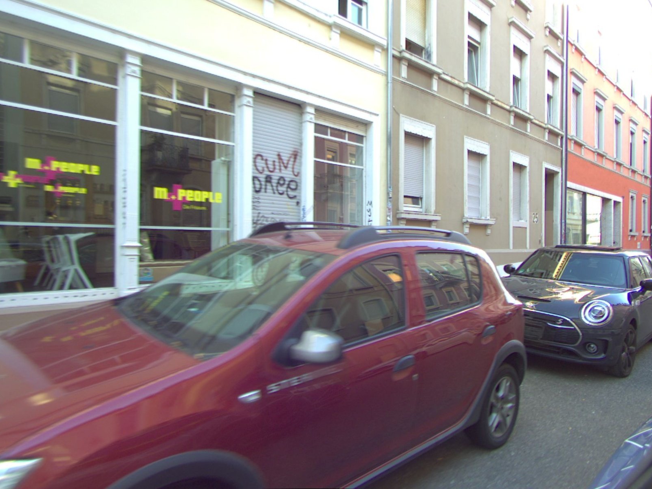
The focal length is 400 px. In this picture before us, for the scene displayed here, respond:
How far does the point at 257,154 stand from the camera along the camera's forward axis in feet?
21.0

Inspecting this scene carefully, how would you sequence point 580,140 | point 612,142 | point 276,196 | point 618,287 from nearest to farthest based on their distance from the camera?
1. point 618,287
2. point 276,196
3. point 580,140
4. point 612,142

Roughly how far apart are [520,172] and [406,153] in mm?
5627

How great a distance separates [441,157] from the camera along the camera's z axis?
9.44m

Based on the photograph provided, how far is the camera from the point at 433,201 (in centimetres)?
930

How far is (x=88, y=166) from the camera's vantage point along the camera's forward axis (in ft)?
15.9

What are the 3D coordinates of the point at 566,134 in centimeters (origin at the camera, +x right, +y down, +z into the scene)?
(846, -373, 1452)

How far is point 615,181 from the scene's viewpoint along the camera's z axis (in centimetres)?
1884

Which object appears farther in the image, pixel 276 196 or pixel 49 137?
pixel 49 137

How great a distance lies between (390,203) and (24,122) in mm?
7561

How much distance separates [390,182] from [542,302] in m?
3.83

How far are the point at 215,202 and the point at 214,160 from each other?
0.65 metres

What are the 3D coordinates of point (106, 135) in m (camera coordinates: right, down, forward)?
(-4.87, -2.34, 8.82)

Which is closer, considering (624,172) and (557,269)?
(557,269)

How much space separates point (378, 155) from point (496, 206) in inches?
191

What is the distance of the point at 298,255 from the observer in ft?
7.40

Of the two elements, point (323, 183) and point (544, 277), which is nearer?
point (544, 277)

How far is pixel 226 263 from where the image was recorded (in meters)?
2.50

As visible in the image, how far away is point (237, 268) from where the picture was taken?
233 cm

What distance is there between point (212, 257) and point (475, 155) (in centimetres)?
972

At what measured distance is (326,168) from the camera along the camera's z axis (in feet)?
30.6

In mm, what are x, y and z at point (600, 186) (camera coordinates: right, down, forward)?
(11515, -2339, 17351)

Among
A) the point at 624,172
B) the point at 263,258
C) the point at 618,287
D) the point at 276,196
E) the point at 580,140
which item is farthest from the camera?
the point at 624,172
